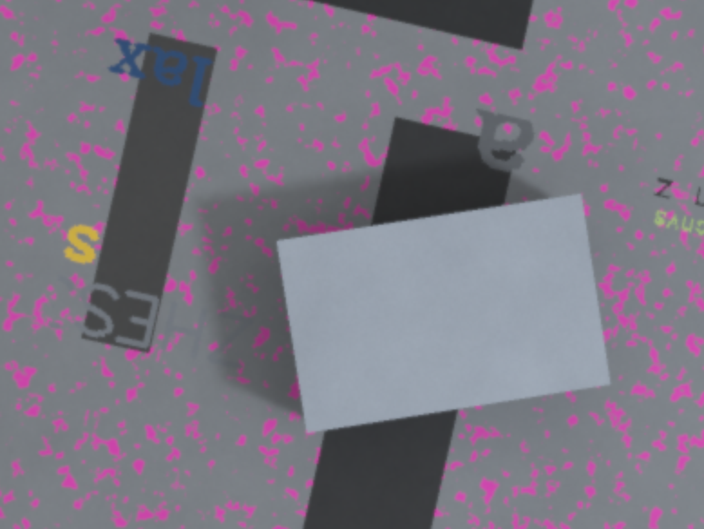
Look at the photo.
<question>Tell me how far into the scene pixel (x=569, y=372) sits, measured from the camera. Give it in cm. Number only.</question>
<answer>30</answer>
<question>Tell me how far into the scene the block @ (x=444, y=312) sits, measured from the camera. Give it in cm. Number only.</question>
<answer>30</answer>
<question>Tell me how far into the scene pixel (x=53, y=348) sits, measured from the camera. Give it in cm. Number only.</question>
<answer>33</answer>
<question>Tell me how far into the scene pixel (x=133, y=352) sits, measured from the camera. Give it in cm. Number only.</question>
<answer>32</answer>
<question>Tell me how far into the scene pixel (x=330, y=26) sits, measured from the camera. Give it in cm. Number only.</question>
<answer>33</answer>
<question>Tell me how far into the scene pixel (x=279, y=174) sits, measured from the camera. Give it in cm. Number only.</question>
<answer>33</answer>
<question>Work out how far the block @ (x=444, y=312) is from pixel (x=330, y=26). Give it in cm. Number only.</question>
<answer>10</answer>
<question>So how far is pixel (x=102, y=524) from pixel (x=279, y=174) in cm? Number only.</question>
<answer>12</answer>
